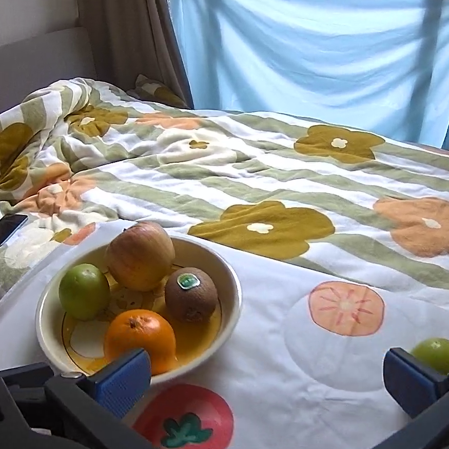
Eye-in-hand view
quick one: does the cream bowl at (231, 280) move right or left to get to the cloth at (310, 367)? Right
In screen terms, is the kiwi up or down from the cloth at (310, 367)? Up
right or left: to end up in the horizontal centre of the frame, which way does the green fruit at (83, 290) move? Right
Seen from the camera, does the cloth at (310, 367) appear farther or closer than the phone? Closer
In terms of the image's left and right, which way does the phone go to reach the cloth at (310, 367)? Right
